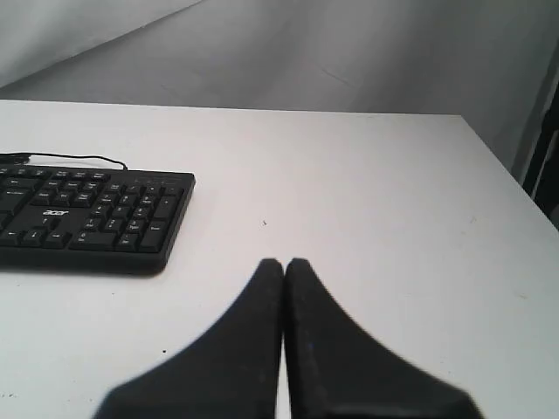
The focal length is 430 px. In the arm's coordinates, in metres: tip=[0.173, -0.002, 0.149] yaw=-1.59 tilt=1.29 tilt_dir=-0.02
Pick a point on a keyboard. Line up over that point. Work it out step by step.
Keyboard: pixel (92, 219)
Going straight down, the gripper lands: below the image
Error right in the image ~ -0.156 m
Error up in the image ~ 0.208 m
Image right, in the arm's axes = (cos(yaw), sin(yaw)) = (cos(-1.59), sin(-1.59)) = (-0.019, -1.000)
Image up, in the arm's axes = (-sin(yaw), cos(yaw)) = (1.000, -0.019)
Move = error right * image right + error up * image up = -0.156 * (-0.019, -1.000) + 0.208 * (1.000, -0.019) = (0.211, 0.152) m
New position = tip + move = (0.173, -0.002) + (0.211, 0.152) = (0.384, 0.150) m
Length of the move = sqrt(0.211**2 + 0.152**2) = 0.260 m
Lined up before moving (within 0.02 m)? 0.260 >= 0.02, so no
